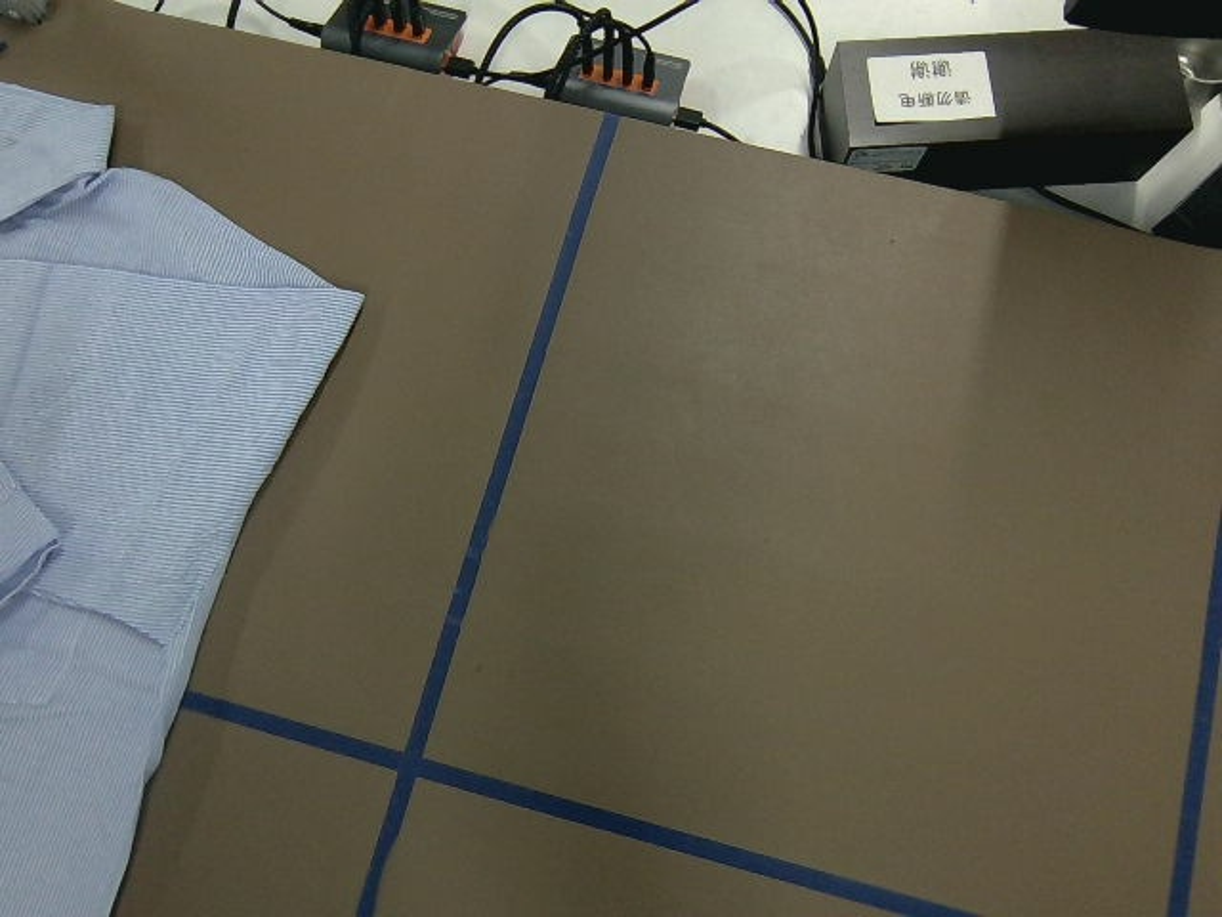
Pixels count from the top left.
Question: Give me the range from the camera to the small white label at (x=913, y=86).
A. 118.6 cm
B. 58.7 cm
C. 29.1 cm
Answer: B. 58.7 cm

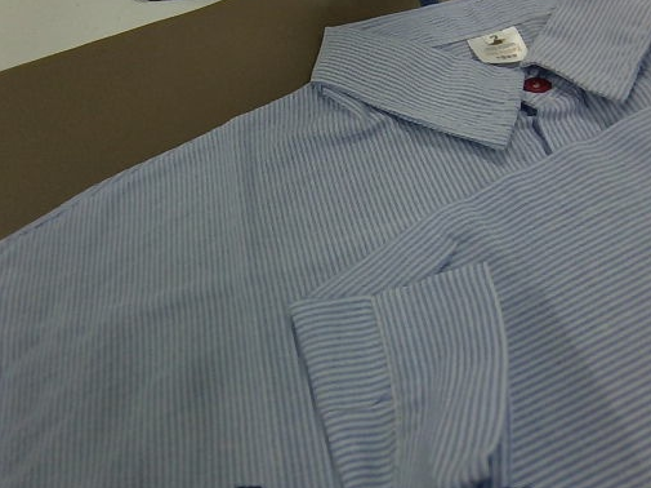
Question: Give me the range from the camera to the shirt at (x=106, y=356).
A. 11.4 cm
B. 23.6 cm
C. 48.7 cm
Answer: B. 23.6 cm

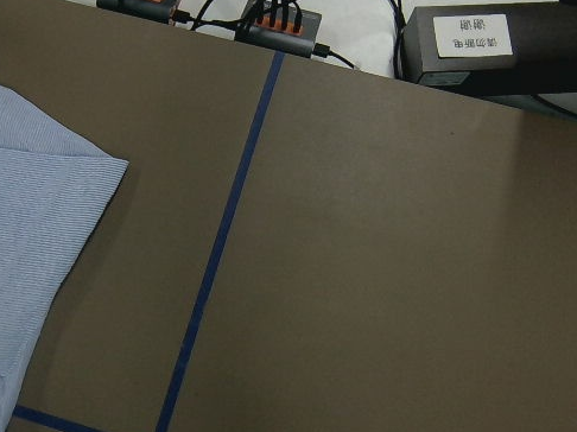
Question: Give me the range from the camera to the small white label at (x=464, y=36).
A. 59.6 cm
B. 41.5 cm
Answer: A. 59.6 cm

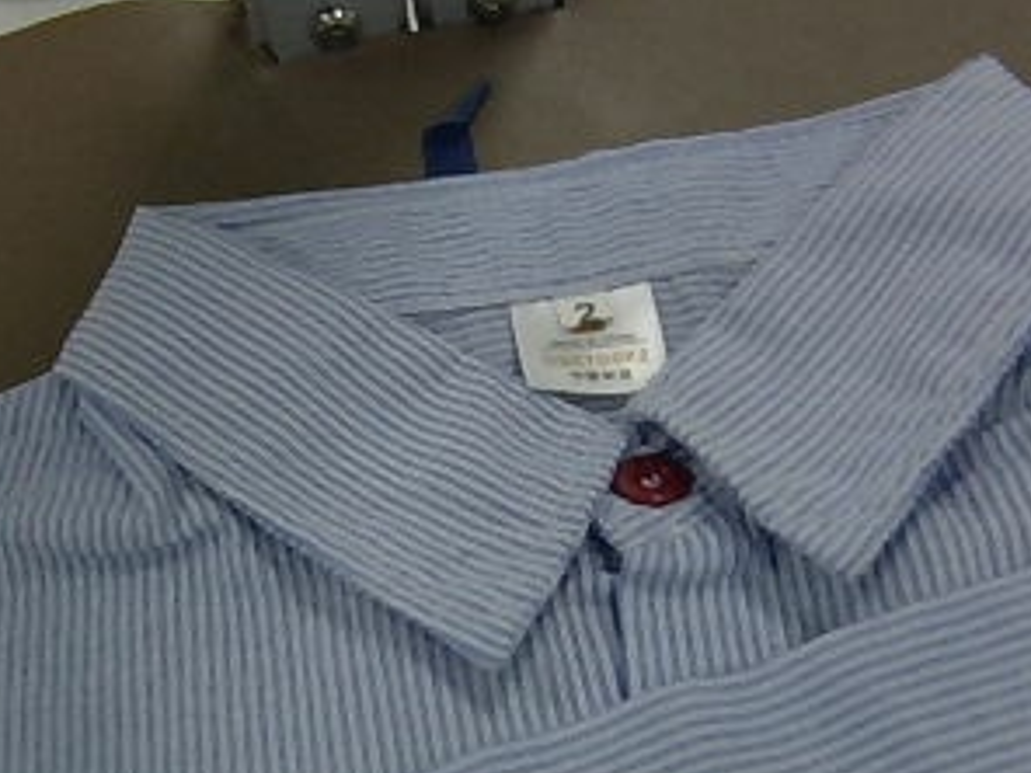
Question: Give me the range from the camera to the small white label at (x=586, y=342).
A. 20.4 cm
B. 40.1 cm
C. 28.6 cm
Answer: C. 28.6 cm

